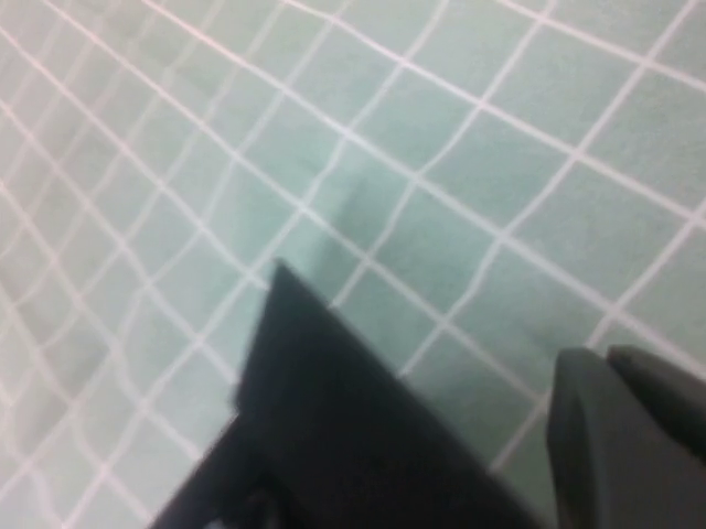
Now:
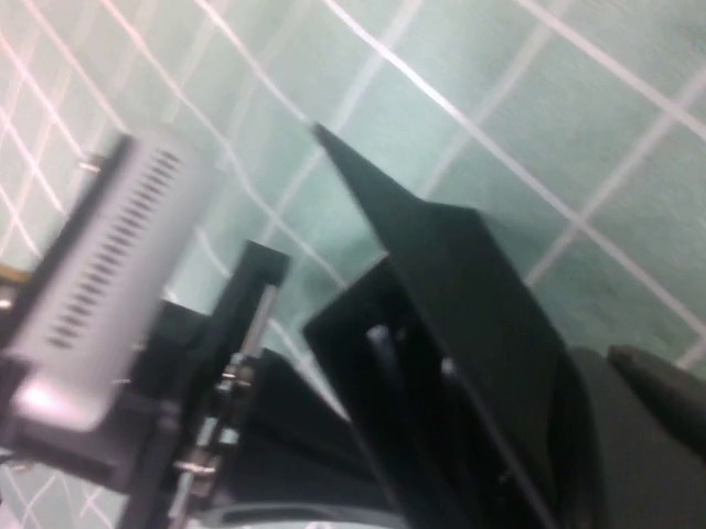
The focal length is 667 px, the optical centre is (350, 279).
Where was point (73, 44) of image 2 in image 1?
out of view
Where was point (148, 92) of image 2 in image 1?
[60, 302]
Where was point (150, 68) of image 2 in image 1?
[64, 283]
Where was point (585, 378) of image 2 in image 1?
on the gripper
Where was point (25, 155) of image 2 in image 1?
out of view
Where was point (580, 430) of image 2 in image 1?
on the gripper
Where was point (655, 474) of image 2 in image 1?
on the gripper
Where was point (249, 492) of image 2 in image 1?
out of view
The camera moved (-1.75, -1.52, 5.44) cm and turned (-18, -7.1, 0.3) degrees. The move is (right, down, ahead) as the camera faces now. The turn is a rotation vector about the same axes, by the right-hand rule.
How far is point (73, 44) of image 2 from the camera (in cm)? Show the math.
In image 1: out of view, so can't triangulate
Depth ~ 40.3 cm
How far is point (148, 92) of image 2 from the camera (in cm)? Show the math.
In image 1: (60, 302)
Lens distortion: small
Without the rotation = (60, 302) rotated by (18, 7.1, -0.3) degrees = (145, 92)
Parallax in x = 145 - 148 = -3 px, too small to triangulate
Depth ~ 35.5 cm
